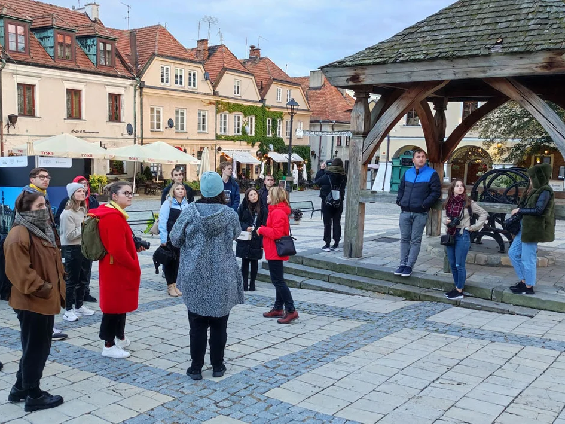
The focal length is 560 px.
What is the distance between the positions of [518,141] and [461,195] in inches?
911

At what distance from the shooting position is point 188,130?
3462 cm

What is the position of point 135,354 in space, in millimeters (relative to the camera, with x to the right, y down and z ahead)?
(-1417, 1371, 5326)

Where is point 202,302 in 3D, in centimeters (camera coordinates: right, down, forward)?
(-66, 74, 454)

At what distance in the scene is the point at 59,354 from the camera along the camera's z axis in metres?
5.26

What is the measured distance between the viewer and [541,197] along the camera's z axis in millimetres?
6945

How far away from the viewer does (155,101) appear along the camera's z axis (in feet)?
106

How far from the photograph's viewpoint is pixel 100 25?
31.2 metres

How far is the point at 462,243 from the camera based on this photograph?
6.99m

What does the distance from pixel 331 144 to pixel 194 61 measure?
1470 centimetres

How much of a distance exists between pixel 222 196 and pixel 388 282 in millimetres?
4034

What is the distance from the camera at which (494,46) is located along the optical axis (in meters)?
7.27

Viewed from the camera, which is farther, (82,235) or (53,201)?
(53,201)

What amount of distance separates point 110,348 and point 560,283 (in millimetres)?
5943

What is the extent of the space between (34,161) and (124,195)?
3.01 m

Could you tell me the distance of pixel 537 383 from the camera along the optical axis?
15.4 feet

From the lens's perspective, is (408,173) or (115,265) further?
(408,173)

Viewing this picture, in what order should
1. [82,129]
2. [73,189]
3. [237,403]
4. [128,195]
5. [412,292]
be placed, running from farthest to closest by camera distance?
1. [82,129]
2. [412,292]
3. [73,189]
4. [128,195]
5. [237,403]

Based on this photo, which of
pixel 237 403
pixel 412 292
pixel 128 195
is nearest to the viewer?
pixel 237 403

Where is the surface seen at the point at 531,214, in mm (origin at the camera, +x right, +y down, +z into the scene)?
(3029, 29, 6955)

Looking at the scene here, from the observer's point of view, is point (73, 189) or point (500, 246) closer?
point (73, 189)

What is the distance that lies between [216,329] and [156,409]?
0.85 m

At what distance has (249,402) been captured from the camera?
4266 mm
